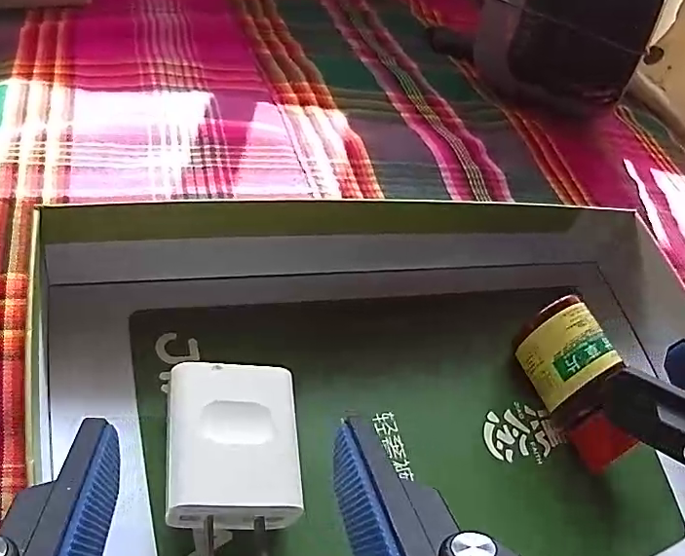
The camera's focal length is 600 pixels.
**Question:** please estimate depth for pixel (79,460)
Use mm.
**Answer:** about 95 mm

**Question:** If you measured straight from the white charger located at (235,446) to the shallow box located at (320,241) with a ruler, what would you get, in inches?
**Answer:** about 3.1 in

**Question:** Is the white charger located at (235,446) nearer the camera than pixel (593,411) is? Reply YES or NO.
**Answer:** YES

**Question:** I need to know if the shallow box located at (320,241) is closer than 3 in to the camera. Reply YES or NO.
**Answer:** NO

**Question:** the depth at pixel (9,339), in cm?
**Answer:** about 15.9 cm

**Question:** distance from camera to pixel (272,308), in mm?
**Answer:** about 197 mm

